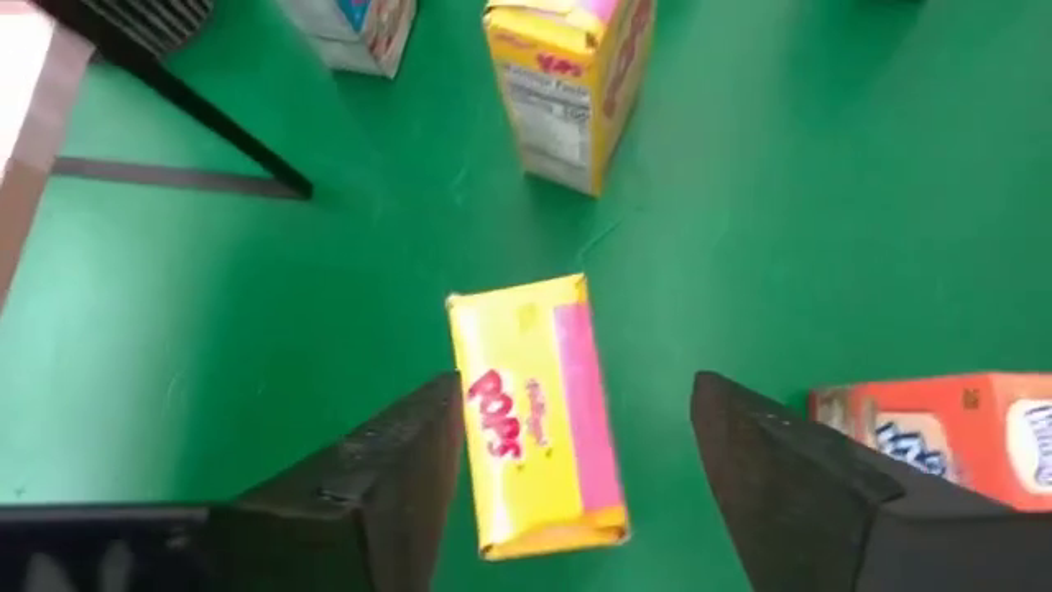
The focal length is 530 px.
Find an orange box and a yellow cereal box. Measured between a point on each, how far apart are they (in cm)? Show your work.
Orange box: at (962, 425), depth ~ 14.7 cm
Yellow cereal box: at (546, 482), depth ~ 13.5 cm
Difference across the image ~ 11.7 cm
Depth difference = 14.7 - 13.5 = 1.2 cm
Straight-line distance = sqrt(difference across the image**2 + depth difference**2) = sqrt(11.7**2 + 1.2**2) = 11.8 cm
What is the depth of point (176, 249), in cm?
30.1
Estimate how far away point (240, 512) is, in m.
0.039
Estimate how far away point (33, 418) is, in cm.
29.2
